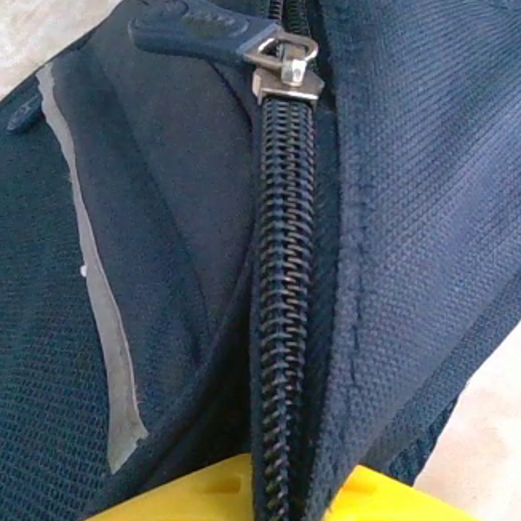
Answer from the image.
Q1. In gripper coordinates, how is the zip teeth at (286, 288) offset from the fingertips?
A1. Right: 0.0 centimeters, up: 3.7 centimeters and back: 0.5 centimeters.

